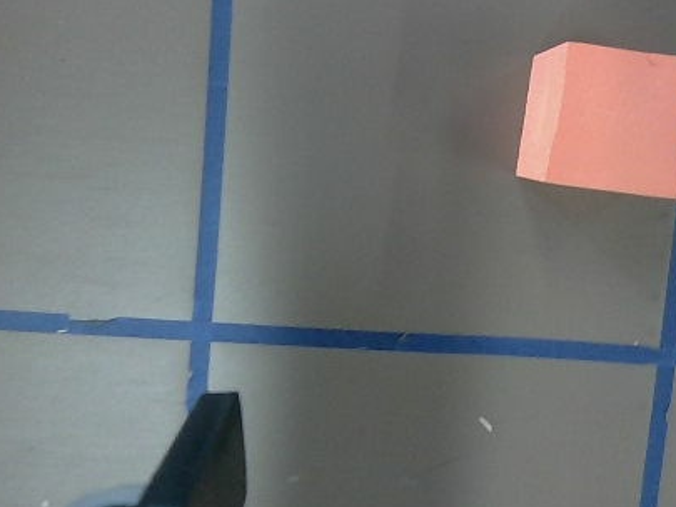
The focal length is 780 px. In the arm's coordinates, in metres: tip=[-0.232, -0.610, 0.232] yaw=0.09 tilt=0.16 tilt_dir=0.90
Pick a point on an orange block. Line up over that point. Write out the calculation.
Orange block: at (608, 115)
Spot straight below the gripper: (401, 258)
Gap right in the image ~ 0.085 m
Gap up in the image ~ 0.068 m
Image right, in the arm's axes = (cos(yaw), sin(yaw)) = (cos(0.09), sin(0.09)) = (0.996, 0.090)
Image up, in the arm's axes = (-sin(yaw), cos(yaw)) = (-0.090, 0.996)
Move = gap right * image right + gap up * image up = 0.085 * (0.996, 0.090) + 0.068 * (-0.090, 0.996) = (0.079, 0.075) m
Goal = tip + move = (-0.232, -0.610) + (0.079, 0.075) = (-0.153, -0.535) m
Distance to move = sqrt(0.079**2 + 0.075**2) = 0.109 m
Already lined up (within 0.02 m)? 0.109 >= 0.02, so no
